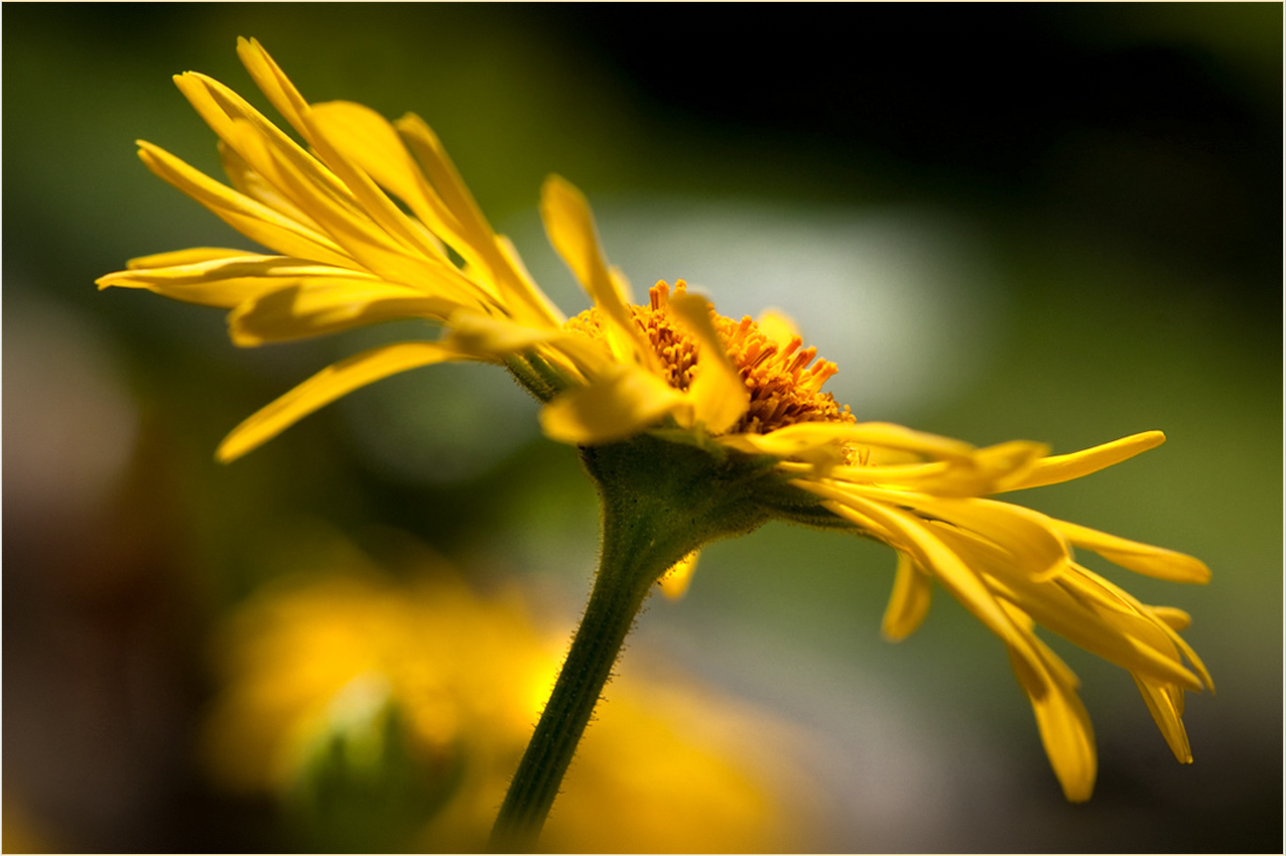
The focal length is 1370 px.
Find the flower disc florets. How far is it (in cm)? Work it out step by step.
Position in the image: (746, 351)
Opposite edges: (592, 307), (854, 418)
Size in the image = √((854 − 592)² + (418 − 307)²) = 285 px
Actual size ≈ 1.6 cm
Depth = focal length × actual size / size in the image = 1370 × 1.6 / 285 = 7.7 cm
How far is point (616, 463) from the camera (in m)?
0.064
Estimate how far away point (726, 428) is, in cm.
6.0
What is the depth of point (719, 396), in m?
0.059
